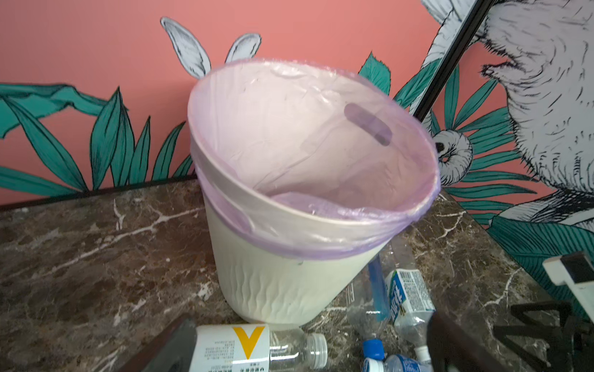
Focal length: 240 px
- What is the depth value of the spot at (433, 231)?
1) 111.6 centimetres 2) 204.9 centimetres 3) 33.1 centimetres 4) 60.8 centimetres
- 4
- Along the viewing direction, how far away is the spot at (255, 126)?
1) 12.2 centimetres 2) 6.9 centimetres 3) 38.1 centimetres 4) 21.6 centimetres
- 3
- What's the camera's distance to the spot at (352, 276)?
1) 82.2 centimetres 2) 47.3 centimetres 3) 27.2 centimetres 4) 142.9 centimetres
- 3
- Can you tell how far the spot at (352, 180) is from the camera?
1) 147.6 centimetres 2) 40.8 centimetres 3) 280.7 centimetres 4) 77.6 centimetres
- 2
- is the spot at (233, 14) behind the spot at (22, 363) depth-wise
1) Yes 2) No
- 1
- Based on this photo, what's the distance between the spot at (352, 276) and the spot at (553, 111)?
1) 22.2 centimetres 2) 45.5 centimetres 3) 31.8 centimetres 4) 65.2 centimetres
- 4
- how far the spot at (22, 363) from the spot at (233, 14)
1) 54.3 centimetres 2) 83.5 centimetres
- 1
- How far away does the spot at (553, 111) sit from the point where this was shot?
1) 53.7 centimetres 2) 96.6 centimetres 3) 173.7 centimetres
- 1
